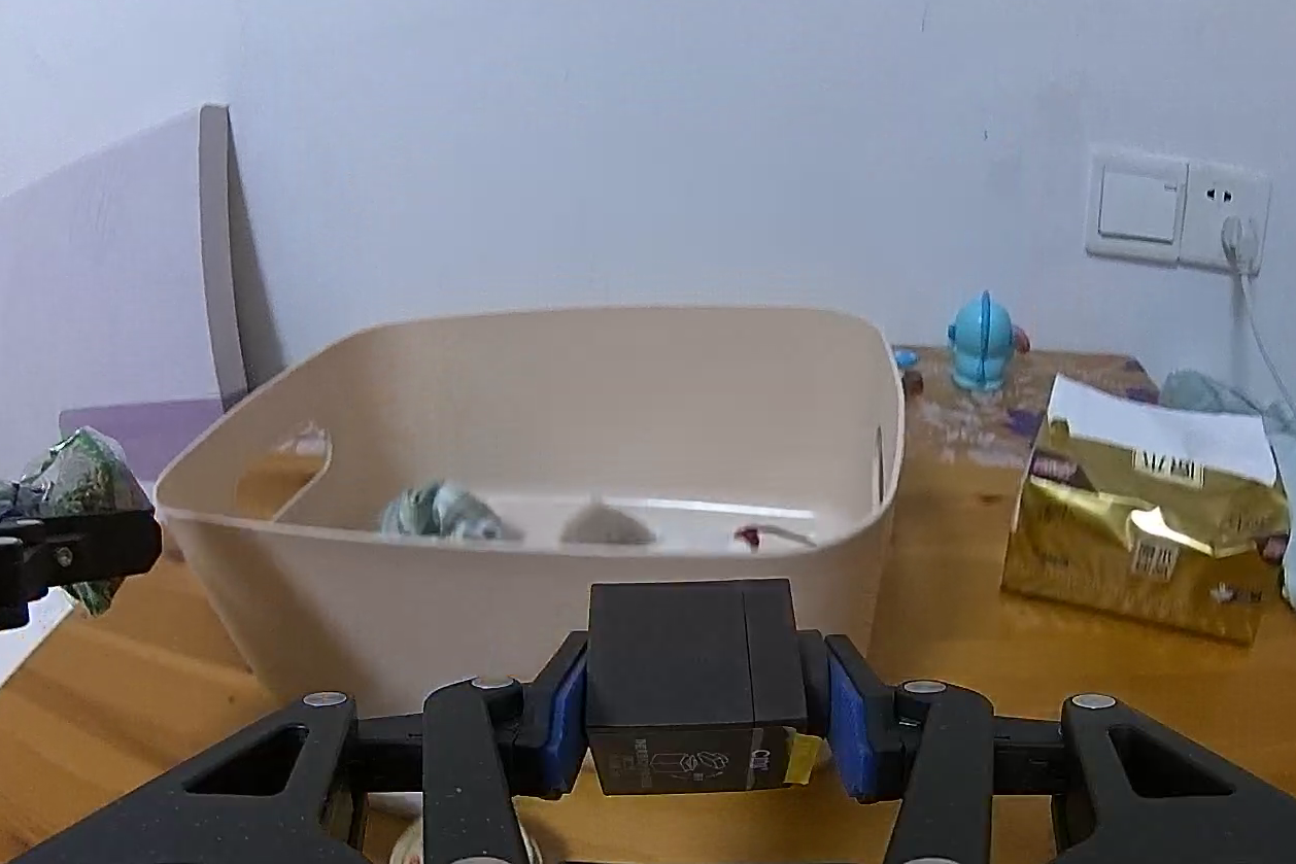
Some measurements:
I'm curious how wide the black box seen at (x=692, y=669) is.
3.5 centimeters.
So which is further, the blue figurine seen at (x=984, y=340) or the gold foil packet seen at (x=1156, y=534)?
The blue figurine.
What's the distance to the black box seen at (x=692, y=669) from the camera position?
12.3 centimeters.
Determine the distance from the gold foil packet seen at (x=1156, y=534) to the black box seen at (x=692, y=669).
25.9 centimeters.
